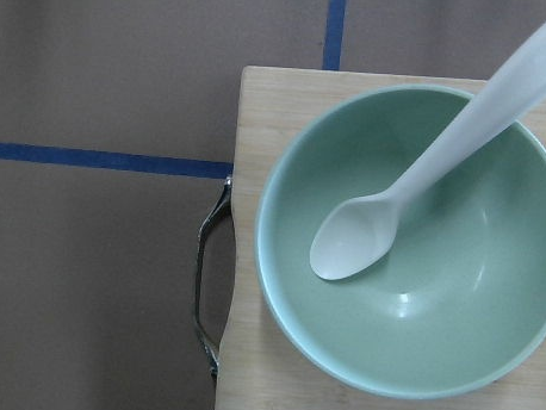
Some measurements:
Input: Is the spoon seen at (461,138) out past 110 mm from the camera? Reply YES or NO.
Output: YES
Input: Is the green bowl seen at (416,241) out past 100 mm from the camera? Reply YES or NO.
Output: YES
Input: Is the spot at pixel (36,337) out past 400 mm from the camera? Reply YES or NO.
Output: NO
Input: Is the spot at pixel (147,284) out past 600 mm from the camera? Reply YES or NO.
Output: NO
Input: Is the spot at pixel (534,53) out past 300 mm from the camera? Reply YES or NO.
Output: NO
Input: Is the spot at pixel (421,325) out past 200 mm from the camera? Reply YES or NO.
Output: YES
